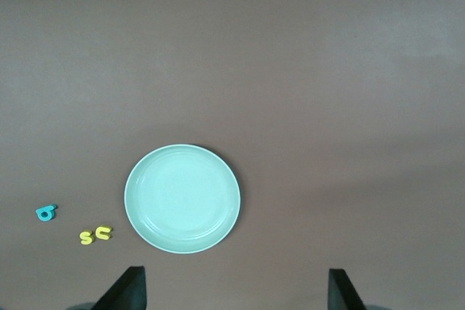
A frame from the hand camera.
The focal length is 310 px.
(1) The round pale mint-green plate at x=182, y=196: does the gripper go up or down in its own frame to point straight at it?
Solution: down
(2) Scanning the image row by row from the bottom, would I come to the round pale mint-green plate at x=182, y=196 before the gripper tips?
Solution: no
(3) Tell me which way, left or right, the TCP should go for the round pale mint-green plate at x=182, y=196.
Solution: left
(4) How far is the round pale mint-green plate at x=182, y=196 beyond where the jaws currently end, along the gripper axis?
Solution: 15.6in
